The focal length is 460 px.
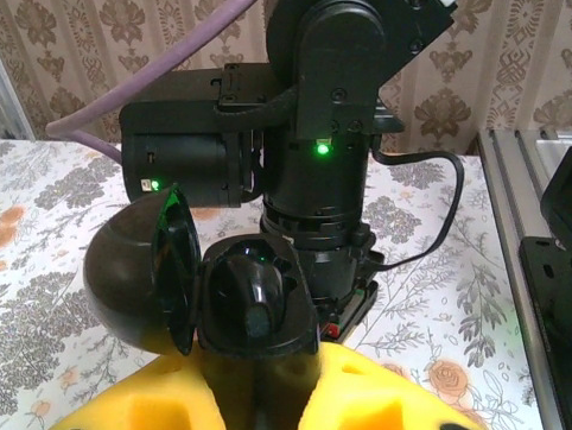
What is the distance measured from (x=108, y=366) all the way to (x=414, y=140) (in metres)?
0.47

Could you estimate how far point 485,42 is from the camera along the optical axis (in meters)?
0.54

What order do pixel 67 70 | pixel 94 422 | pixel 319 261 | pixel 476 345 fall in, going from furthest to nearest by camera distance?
pixel 67 70 > pixel 476 345 > pixel 319 261 > pixel 94 422

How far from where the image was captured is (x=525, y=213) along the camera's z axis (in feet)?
1.58

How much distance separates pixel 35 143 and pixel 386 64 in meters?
0.65

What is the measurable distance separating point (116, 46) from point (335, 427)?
677mm

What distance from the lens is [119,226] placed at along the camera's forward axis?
0.08 meters

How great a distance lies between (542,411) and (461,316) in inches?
3.41

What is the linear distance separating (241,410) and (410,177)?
1.618 ft

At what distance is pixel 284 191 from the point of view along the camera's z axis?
24.0cm

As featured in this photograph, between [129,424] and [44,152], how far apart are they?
0.69 m

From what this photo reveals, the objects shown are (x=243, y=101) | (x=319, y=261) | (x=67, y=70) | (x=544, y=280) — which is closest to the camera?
(x=243, y=101)

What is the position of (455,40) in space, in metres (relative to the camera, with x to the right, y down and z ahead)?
(0.197, -0.203, 0.548)

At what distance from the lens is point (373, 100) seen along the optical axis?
0.19 metres

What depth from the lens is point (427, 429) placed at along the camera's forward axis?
0.06 m

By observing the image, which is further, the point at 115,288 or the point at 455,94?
the point at 455,94

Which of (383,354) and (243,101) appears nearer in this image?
(243,101)

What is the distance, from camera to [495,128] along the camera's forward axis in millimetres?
607

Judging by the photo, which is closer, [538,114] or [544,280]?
[544,280]

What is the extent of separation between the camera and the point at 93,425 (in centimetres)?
6.2

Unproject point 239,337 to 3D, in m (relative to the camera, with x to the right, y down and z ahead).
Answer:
(-0.007, 0.019, 0.072)

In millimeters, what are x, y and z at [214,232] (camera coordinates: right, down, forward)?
(-77, 18, 490)

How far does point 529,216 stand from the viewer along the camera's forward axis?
477 mm
